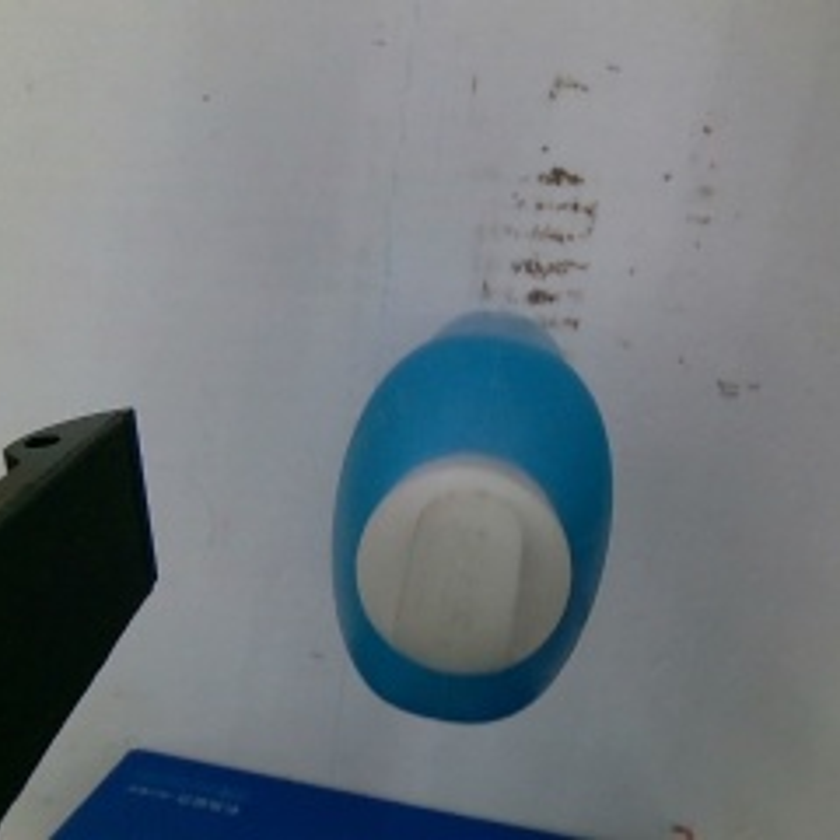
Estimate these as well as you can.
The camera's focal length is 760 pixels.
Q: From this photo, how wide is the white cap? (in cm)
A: 3.5 cm
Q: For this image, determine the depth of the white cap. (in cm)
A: 12.3 cm
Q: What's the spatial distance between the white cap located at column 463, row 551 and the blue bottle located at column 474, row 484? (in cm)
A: 1.1 cm
